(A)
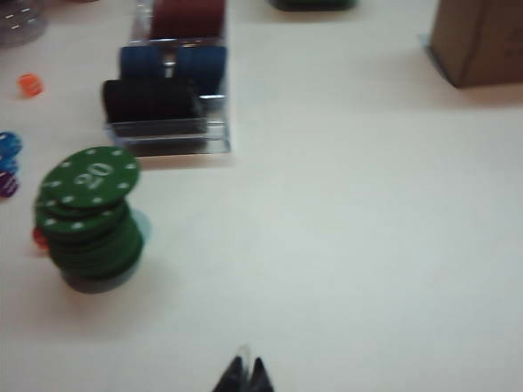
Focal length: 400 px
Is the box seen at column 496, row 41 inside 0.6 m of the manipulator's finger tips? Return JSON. {"result": true}
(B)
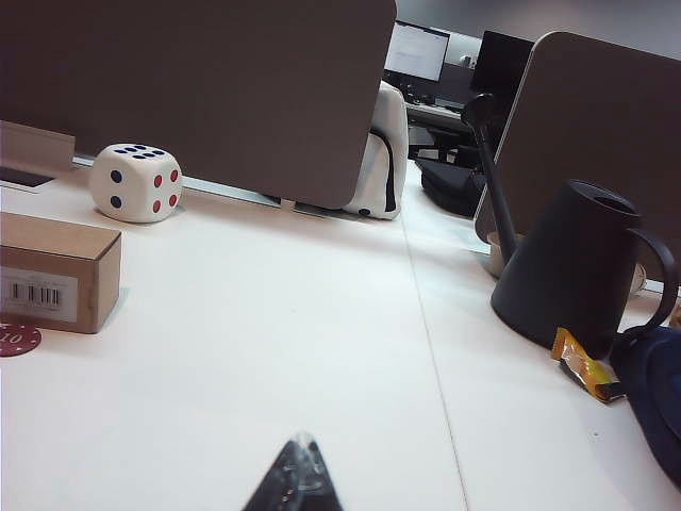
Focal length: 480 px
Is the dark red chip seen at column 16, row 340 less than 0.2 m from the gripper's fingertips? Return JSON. {"result": false}
